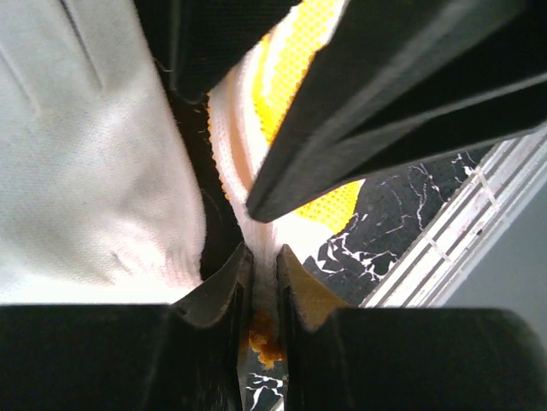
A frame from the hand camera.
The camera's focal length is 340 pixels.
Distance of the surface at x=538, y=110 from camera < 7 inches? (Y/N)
Y

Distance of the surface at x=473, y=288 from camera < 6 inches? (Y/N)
N

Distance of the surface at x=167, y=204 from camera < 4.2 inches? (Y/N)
N

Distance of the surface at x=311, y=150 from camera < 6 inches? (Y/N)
Y

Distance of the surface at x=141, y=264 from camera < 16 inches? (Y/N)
Y

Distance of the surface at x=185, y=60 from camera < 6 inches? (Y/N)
Y

